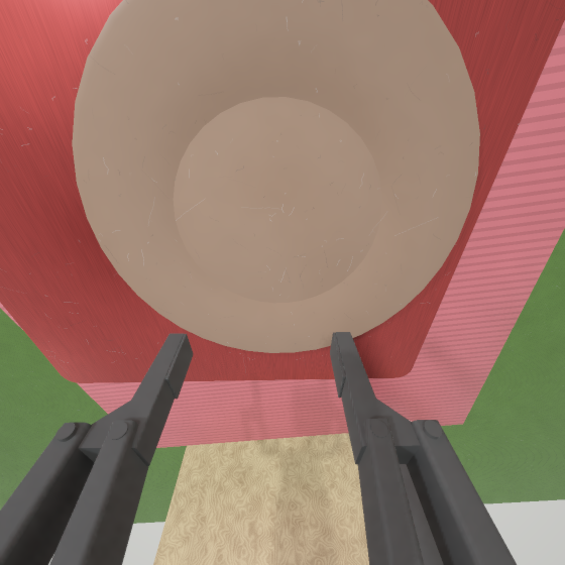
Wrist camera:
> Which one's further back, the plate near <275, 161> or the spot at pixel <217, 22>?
plate near <275, 161>
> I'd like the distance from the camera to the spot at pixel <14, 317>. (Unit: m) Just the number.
0.242
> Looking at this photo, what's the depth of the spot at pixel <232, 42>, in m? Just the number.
0.126
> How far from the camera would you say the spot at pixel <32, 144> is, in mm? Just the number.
160
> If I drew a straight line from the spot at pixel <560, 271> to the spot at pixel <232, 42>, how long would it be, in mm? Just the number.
1807
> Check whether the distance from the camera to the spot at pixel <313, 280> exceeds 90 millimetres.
Yes.
